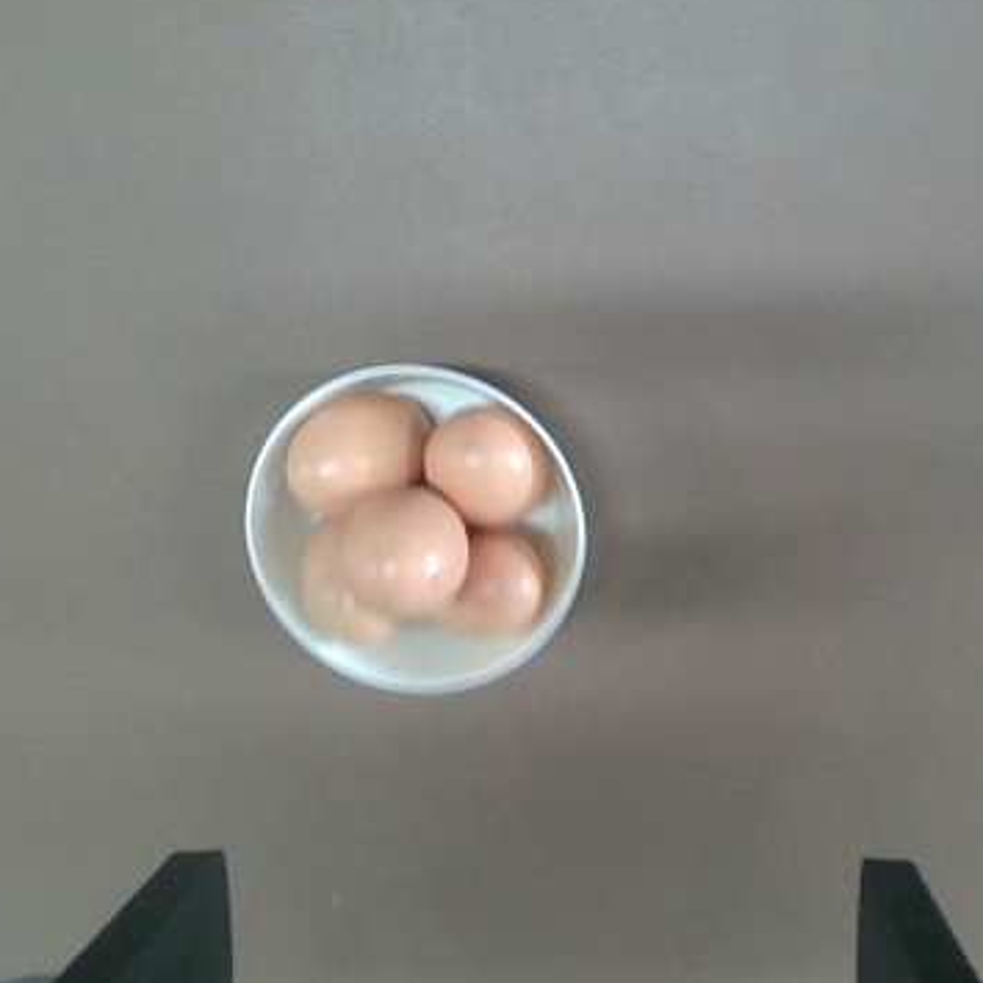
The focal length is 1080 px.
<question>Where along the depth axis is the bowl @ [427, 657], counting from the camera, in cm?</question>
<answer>Depth: 40 centimeters.</answer>
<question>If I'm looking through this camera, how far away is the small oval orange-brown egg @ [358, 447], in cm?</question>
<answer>37 centimeters from the camera.</answer>
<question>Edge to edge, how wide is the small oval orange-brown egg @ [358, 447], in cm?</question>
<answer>Best guess: 3 centimeters.</answer>
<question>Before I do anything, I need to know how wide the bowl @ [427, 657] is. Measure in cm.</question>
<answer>Roughly 12 centimeters.</answer>
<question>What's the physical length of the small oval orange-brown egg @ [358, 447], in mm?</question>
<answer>I make the small oval orange-brown egg @ [358, 447] about 51 millimeters.</answer>
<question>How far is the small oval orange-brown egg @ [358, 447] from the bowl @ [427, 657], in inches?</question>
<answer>That's roughly 3 inches.</answer>
